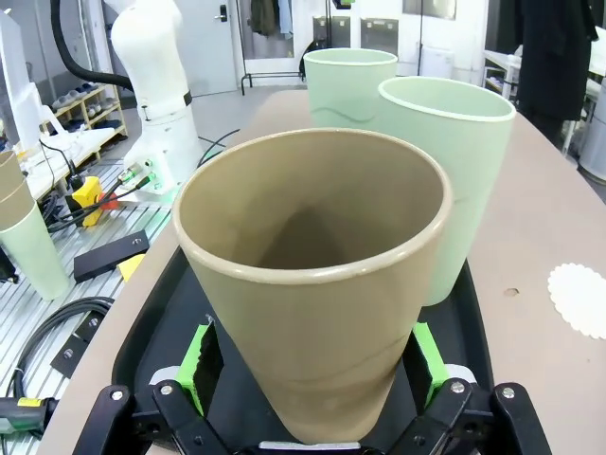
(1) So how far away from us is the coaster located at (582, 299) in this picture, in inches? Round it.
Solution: 10 in
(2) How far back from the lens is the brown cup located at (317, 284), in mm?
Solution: 68 mm
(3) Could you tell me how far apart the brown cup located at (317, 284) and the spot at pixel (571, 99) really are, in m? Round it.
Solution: 2.12 m
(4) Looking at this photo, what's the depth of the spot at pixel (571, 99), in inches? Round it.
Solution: 54 in
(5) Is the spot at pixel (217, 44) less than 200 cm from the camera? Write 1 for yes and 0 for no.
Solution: 0
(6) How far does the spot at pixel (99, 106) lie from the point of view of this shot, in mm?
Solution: 2640 mm
